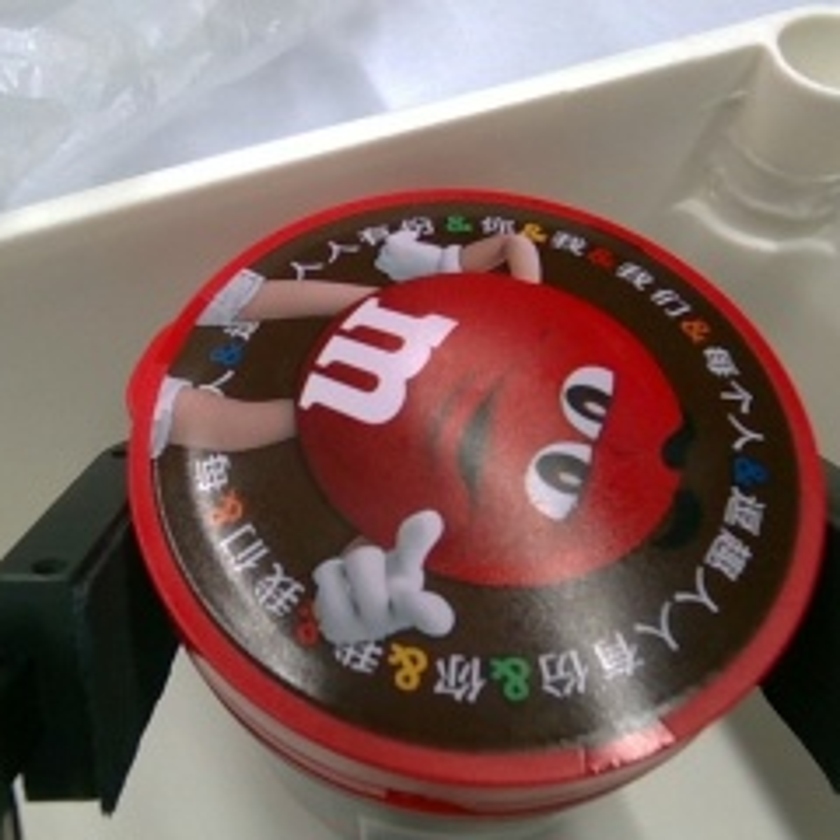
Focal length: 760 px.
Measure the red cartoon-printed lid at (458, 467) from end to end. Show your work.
Actual size ≈ 5.4 cm
Edges: (306, 222), (645, 765)
Size in the image = √((645 − 306)² + (765 − 222)²) = 640 px
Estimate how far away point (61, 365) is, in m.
0.100
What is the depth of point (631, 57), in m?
0.098
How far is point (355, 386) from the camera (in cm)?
6.2
